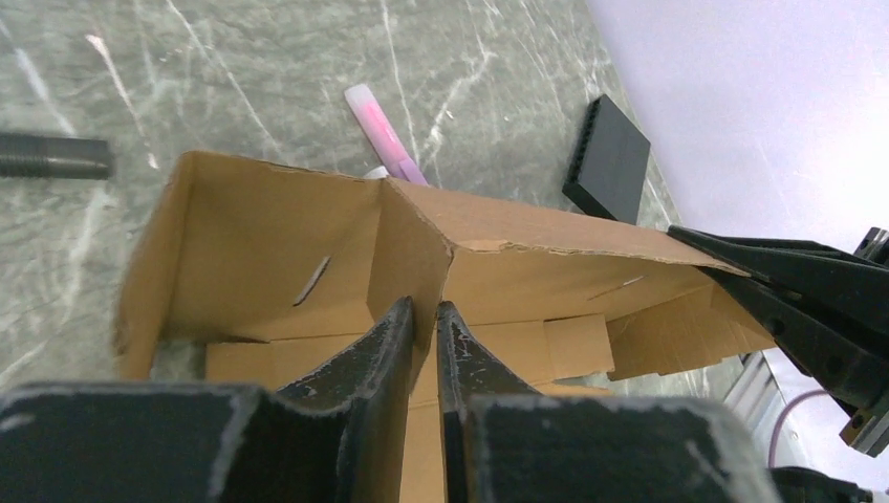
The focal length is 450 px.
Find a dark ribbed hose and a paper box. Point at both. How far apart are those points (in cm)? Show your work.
Dark ribbed hose: at (35, 156), depth ~ 23.9 cm
Paper box: at (282, 252), depth ~ 21.2 cm
Offset across the image ~ 15.1 cm
Depth offset = 23.9 - 21.2 = 2.7 cm
Straight-line distance = sqrt(offset across the image**2 + depth offset**2) = sqrt(15.1**2 + 2.7**2) = 15.3 cm
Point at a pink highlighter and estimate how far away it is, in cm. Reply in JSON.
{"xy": [399, 165], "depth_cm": 37.5}
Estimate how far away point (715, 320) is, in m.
0.33
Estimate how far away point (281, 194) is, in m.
0.18
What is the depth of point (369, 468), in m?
0.07
